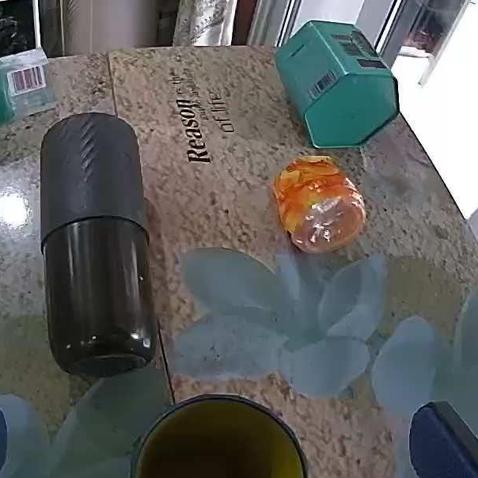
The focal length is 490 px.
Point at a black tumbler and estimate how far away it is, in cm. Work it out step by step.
Location: (96, 247)
Opposite edges: (41, 250), (148, 241)
Size in the image = √((148 - 41)² + (250 - 241)²) = 107 px
Physical size ≈ 7.0 cm
Distance from the camera = focal length · physical size / size in the image = 490 · 7.0 / 107 = 32.1 cm
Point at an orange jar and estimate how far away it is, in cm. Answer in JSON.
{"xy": [320, 214], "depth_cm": 35.9}
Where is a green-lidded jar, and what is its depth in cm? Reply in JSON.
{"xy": [7, 88], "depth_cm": 38.0}
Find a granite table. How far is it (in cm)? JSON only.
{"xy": [384, 453], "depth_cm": 32.0}
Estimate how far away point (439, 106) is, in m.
1.860
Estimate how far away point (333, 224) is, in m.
0.372
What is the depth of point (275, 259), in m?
0.392
